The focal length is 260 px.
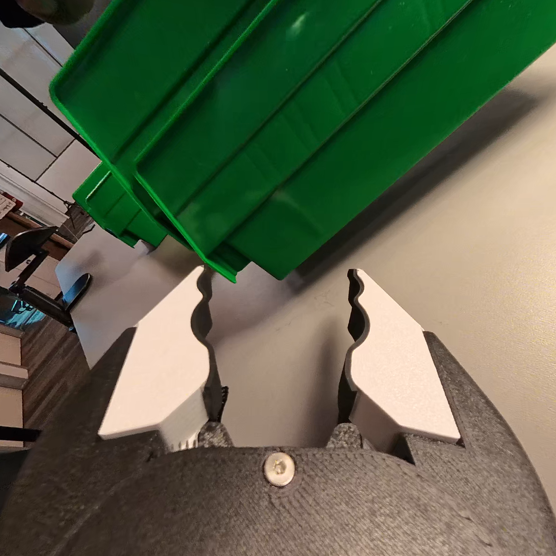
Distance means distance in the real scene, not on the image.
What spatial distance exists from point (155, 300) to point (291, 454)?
30.0 cm

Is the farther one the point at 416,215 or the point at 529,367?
the point at 416,215

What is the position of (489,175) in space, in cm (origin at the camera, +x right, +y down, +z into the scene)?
(13.8, -6.6, 17.2)

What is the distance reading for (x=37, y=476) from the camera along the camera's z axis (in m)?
0.050

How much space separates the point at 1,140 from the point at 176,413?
736.2 centimetres

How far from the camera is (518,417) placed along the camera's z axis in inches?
4.15

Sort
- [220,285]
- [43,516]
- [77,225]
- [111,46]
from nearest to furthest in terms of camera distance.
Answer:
[43,516] < [111,46] < [220,285] < [77,225]

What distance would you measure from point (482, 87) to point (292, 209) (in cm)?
11.8

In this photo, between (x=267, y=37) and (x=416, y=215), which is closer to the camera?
(x=267, y=37)

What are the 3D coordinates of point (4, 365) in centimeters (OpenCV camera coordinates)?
(-267.8, 87.0, 252.3)

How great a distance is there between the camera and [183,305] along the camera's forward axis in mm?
99

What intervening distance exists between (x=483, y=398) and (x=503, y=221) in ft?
0.429

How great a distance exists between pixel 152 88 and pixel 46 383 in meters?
3.113

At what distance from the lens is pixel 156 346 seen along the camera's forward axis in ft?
0.265

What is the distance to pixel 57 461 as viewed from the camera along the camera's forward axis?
0.053 metres

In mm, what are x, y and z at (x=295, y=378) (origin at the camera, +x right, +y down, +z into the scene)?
(12, 66, 167)

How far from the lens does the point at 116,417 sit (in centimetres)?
6.1

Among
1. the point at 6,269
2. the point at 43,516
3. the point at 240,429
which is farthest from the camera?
the point at 6,269

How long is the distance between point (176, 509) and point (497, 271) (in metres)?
0.172

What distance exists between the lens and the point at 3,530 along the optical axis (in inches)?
1.70

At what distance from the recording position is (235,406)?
0.584 ft

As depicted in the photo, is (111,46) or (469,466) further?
(111,46)

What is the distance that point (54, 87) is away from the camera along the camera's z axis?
10.6 cm
